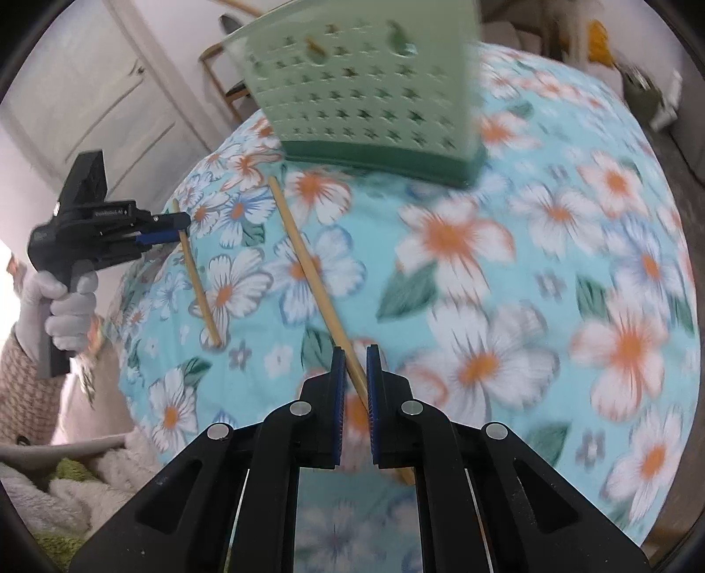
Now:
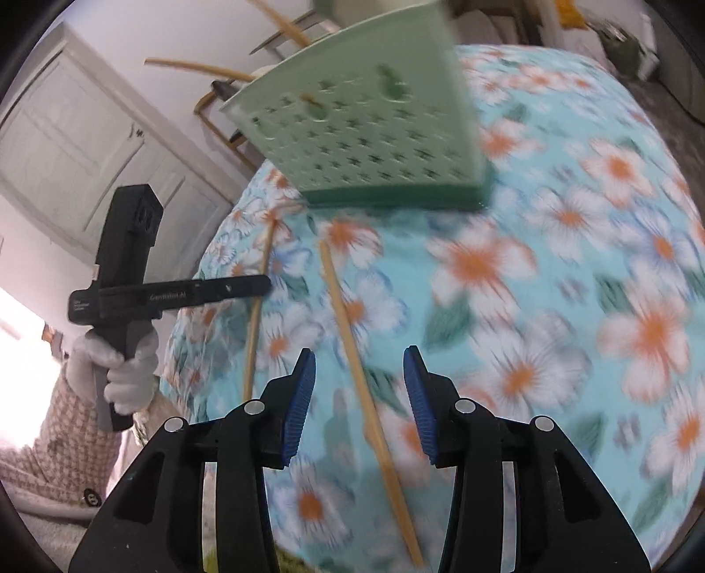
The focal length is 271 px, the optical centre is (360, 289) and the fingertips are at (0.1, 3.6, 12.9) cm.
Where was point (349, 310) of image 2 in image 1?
[303, 263]
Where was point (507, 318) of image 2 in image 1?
[476, 300]
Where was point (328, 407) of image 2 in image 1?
[262, 364]
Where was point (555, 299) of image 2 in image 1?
[530, 290]
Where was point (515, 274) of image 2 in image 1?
[490, 256]
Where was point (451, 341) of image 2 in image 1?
[409, 314]
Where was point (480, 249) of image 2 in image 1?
[456, 223]
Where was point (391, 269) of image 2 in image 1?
[356, 228]
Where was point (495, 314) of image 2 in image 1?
[463, 294]
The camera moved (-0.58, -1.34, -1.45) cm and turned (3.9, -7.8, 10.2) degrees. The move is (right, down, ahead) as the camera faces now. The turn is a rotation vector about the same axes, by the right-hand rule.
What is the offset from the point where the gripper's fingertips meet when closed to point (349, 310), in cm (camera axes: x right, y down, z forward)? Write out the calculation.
Match in image 1: (303, 263)
Lens distortion: small
Corrected for the turn = (303, 263) rotated by (-3.9, 7.8, -10.2) degrees = (339, 289)
Disparity in y = 289 - 310 = -21 px
Pixels from centre = 289 - 289 = 0 px
Depth = (focal length * move down - pixels from centre * move ahead) / disparity = (271 * (-1.34) - 0 * (-1.45)) / (-21) = (-363.14 - 0) / (-21) = -363.14 / (-21) = 17.3 cm
Right of the camera = (x - centre x) * depth / focal length = (349 - 360) * 17.3 / 271 = -0.7 cm
Down from the camera = (y - centre y) * depth / focal length = (310 - 289) * 17.3 / 271 = 1.3 cm
Offset = (right, down, depth) - fingertips = (-0.7, 1.3, 17.3) - (0.1, 3.6, 12.9) = (-0.8, -2.3, 4.4) cm
Would closing now pinch that exact spot? no
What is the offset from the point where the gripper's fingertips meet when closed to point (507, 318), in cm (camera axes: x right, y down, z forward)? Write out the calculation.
Match in image 1: (476, 300)
Lens distortion: too large to triangulate
Depth by eye: about 12.5 cm
Right of the camera: about 7.6 cm
Down from the camera: about 1.5 cm
Offset = (right, down, depth) - fingertips = (7.6, 1.5, 12.5) - (0.1, 3.6, 12.9) = (7.5, -2.1, -0.4) cm
Would closing now pinch that exact spot? no
